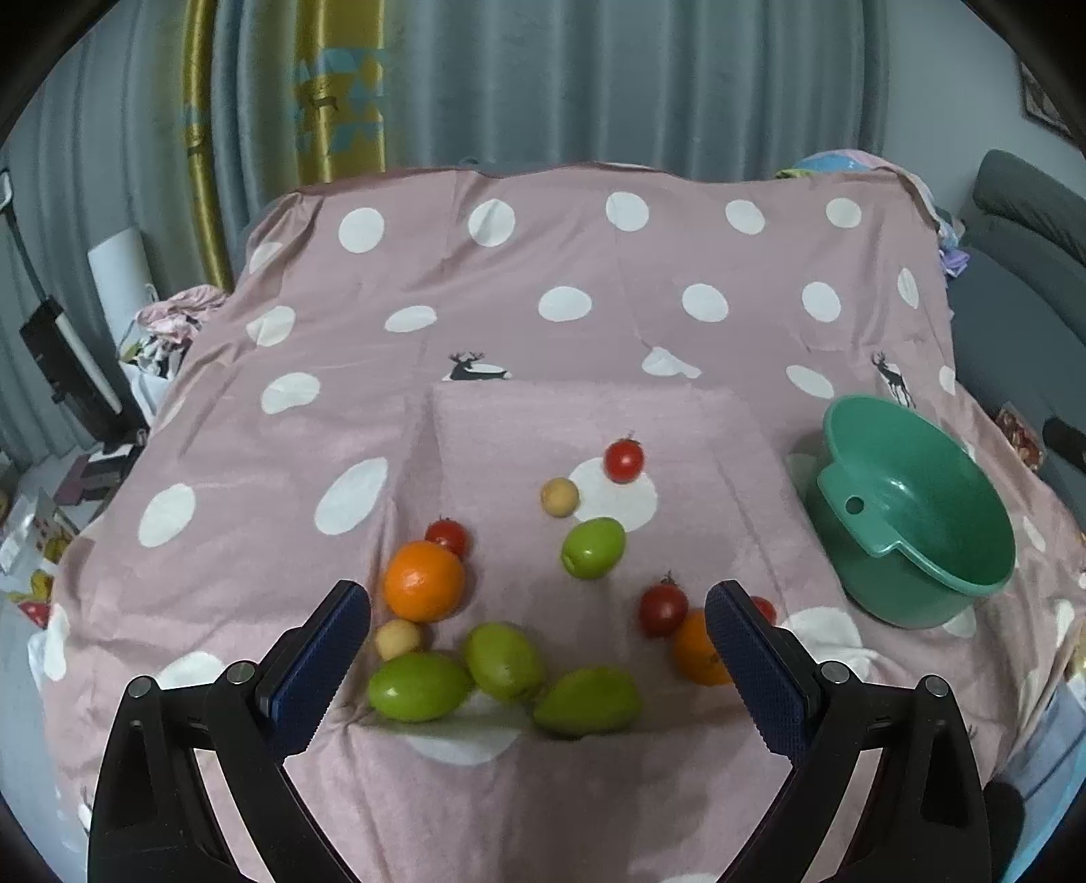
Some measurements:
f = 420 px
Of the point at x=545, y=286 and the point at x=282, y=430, the point at x=282, y=430 is lower.
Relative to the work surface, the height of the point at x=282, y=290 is 52 mm.
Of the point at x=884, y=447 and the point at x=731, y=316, the point at x=731, y=316 is lower.
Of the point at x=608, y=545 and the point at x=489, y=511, the point at x=489, y=511 is lower.
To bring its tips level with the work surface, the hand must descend 109 mm.
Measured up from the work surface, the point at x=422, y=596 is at 30 mm.
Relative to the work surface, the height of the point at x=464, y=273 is 33 mm.
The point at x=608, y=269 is 46 mm above the work surface.
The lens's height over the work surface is 226 mm.
